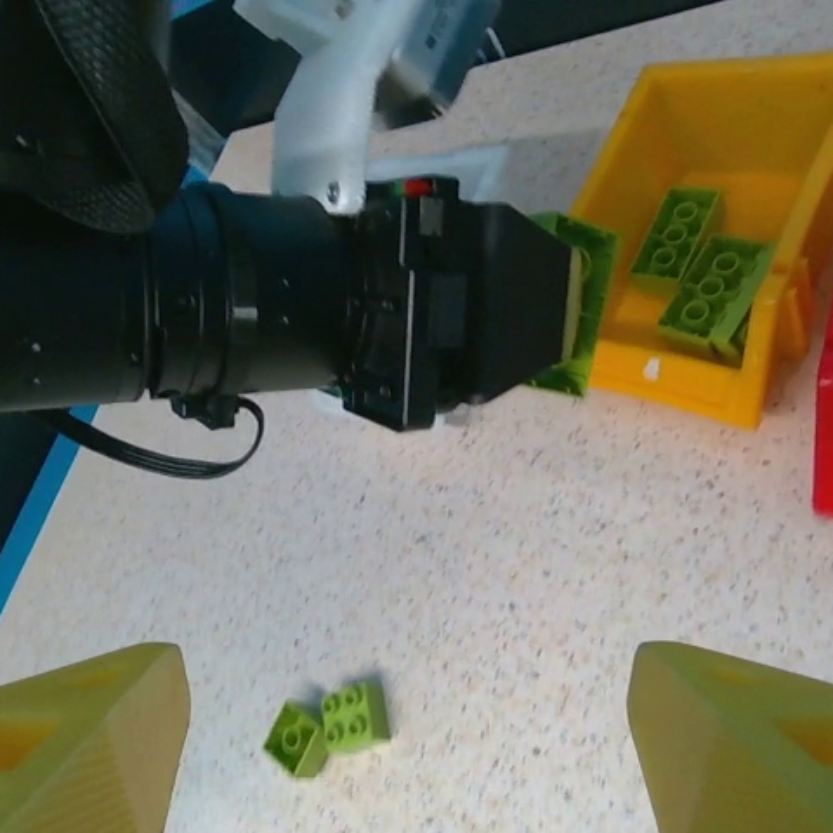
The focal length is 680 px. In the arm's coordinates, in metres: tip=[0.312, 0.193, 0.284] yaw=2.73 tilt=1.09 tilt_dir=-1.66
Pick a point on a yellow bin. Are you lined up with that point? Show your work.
Yellow bin: pixel (766, 131)
Spot straight below the gripper: (739, 775)
Error right in the picture: about 0.098 m
Error up in the picture: about 0.311 m
Picture right, in the arm's axes = (cos(yaw), sin(yaw)) = (cos(2.73), sin(2.73)) = (-0.916, 0.400)
Picture up, in the arm's axes = (-sin(yaw), cos(yaw)) = (-0.400, -0.916)
Move = error right * picture right + error up * picture up = 0.098 * (-0.916, 0.400) + 0.311 * (-0.400, -0.916) = (-0.214, -0.246) m
Goal = tip + move = (0.312, 0.193) + (-0.214, -0.246) = (0.098, -0.053) m
Length of the move = sqrt((-0.214)^2 + (-0.246)^2) = 0.326 m
Lined up (within 0.02 m)? 0.326 >= 0.02, so no
